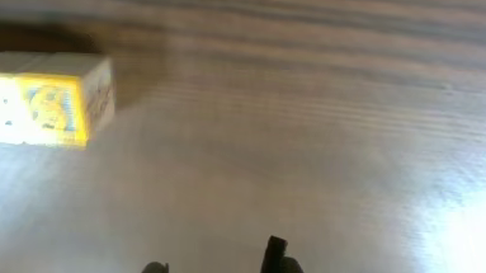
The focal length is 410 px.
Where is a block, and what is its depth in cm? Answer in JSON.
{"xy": [10, 97], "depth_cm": 18.4}
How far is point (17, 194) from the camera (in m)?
0.256
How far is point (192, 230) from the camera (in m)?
0.233
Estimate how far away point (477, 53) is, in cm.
15.5
